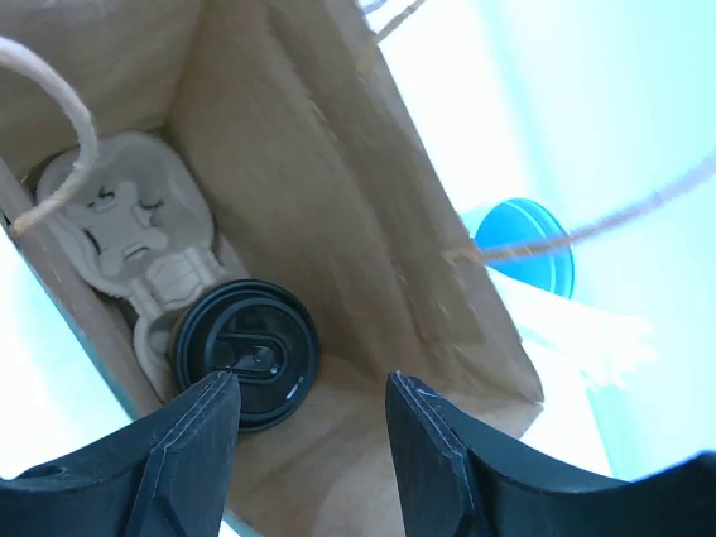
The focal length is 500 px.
Would moving the gripper right in the camera's view bring it closer to the pulp carrier?
A: yes B: no
B: no
If the camera were centred on the black lid and should pan to centre the pulp carrier, which pan direction would be an error, left or right?
A: left B: right
B: right
Which half of the frame is the worse place to drop a tool that must not touch the black lid, right or left?
A: left B: right
A: left
